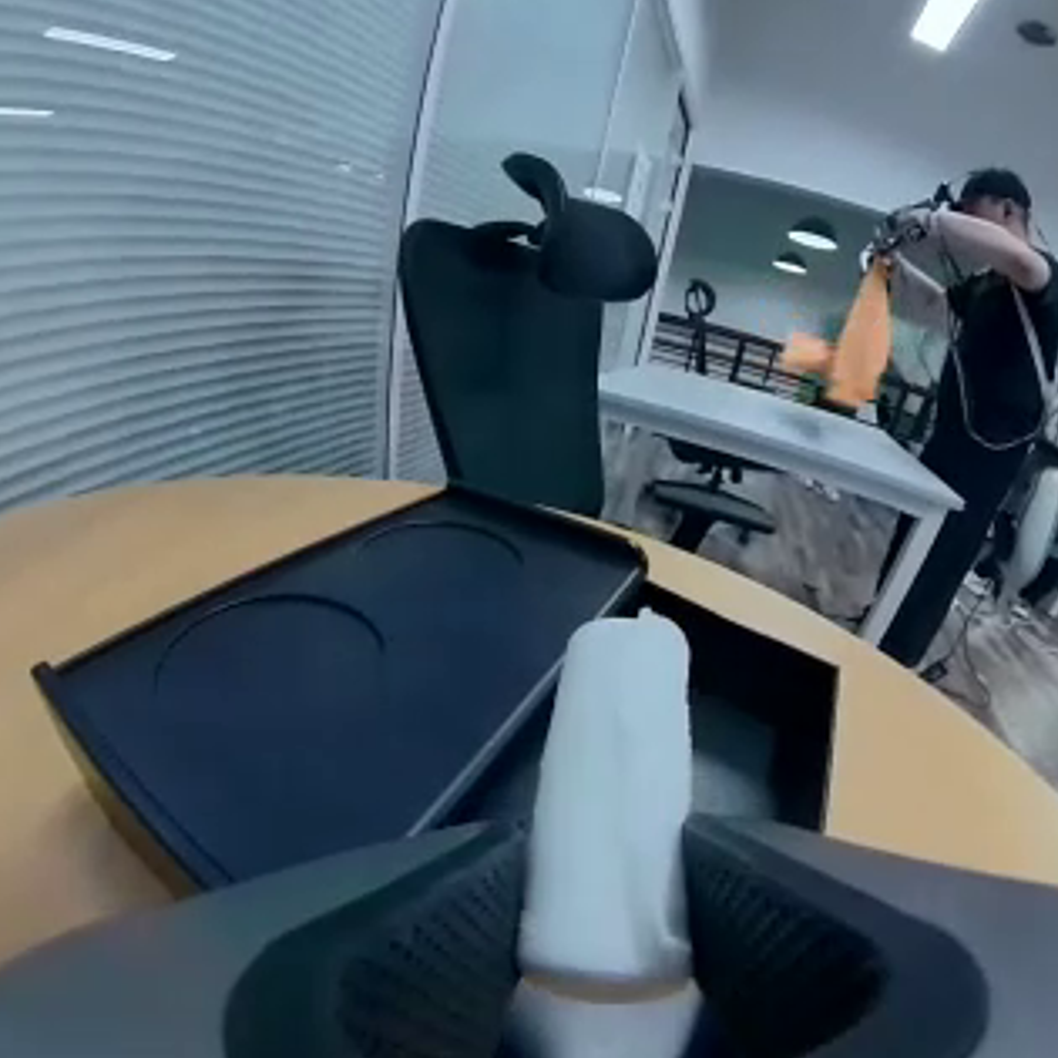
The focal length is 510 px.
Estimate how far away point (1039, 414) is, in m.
1.062
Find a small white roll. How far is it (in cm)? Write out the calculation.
Position in the image: (616, 780)
Opposite edges: (539, 796), (690, 796)
Size in pixels = 690 − 539 = 151 px
True size ≈ 3.2 cm
Distance = focal length × true size / size in pixels = 510 × 3.2 / 151 = 10.8 cm
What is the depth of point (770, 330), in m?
4.215
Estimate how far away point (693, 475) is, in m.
2.939
